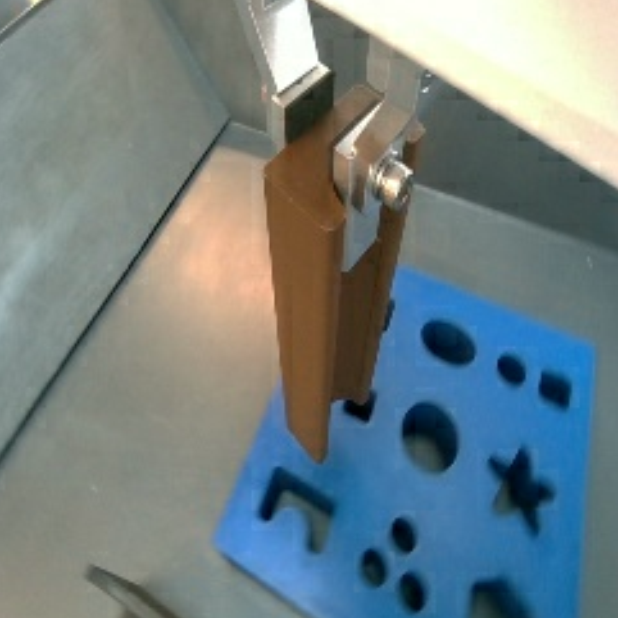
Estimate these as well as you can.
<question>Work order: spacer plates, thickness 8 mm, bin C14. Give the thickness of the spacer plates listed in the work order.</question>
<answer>The spacer plates are listed as 8 mm thick.</answer>
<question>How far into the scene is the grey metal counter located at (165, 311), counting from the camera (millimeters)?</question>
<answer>~429 mm</answer>
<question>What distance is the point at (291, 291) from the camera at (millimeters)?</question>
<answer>~143 mm</answer>
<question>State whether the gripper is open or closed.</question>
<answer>The gripper is closed on a brown piece.</answer>
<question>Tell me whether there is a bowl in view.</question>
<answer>No, there isn't.</answer>
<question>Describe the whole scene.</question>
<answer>Metal fingers hold a long brown piece with a channel-like shape above a grey metal surface. Below it lies a blue board with cutouts of various shapes, including a star and several round holes. A grey panel rises on the left, and a pale surface juts in at the upper right.</answer>
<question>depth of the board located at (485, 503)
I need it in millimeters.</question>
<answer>~279 mm</answer>
